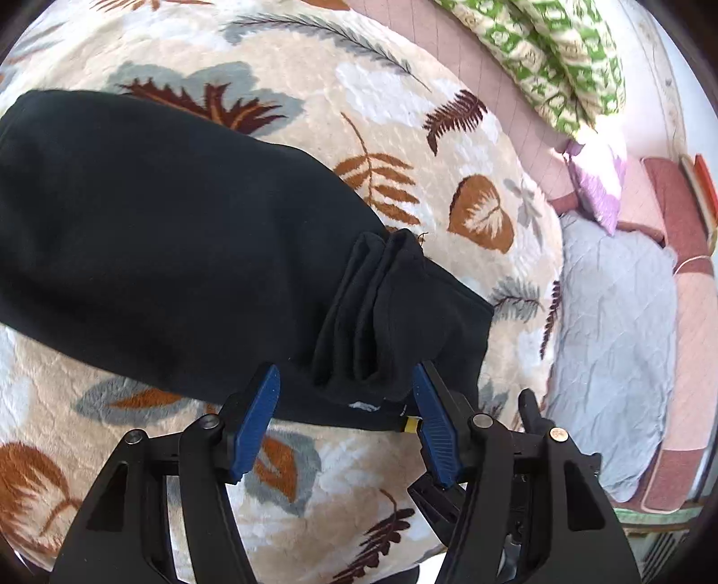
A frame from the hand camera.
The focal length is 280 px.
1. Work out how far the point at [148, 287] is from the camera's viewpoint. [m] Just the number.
0.105
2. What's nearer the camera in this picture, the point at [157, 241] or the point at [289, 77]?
point at [157, 241]
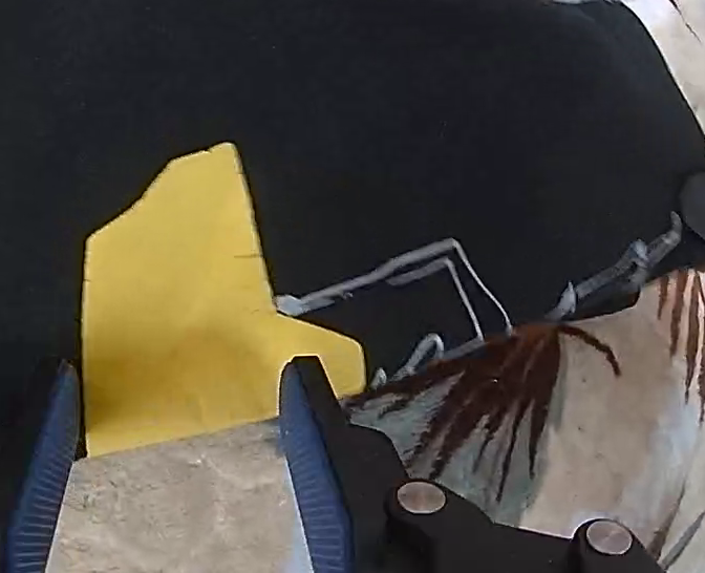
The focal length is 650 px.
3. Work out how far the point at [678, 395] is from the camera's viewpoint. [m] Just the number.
0.260
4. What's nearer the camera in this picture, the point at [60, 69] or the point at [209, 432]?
point at [60, 69]
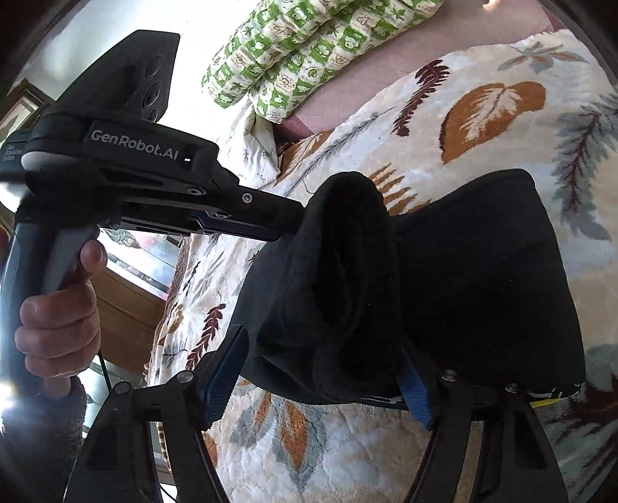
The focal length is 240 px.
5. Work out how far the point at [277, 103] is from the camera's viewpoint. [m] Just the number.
0.394
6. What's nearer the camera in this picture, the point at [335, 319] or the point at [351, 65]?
point at [335, 319]
